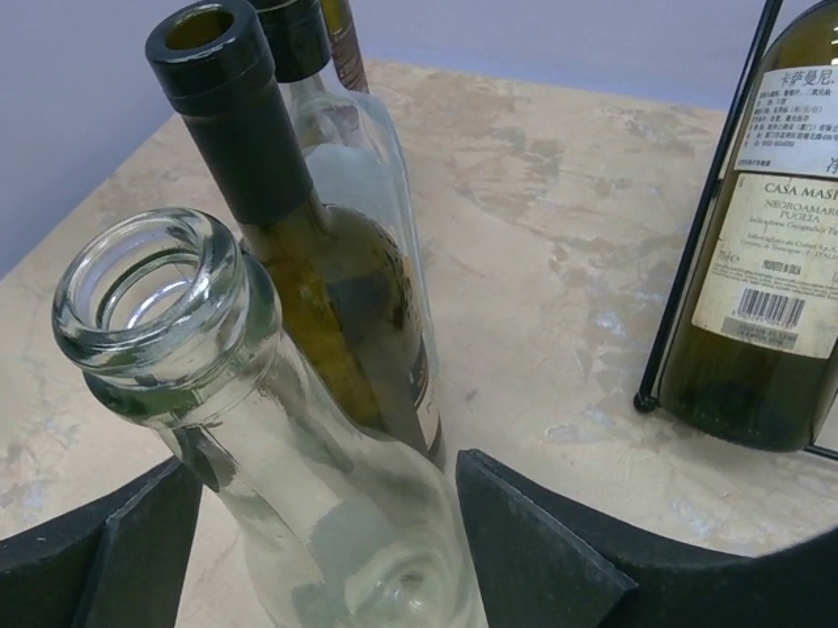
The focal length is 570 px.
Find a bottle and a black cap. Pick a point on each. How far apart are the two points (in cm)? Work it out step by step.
Bottle: pixel (783, 287), depth ≈ 26.0 cm
Black cap: pixel (210, 58), depth ≈ 13.2 cm
Gap in the image plane ≈ 24.0 cm
Depth gap = 26.0 - 13.2 = 12.8 cm
Straight-line distance = √(gap in the image plane² + depth gap²) = √(24.0² + 12.8²) = 27.2 cm
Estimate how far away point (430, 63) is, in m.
0.611
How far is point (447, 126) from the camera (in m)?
0.544
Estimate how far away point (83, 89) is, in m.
0.609
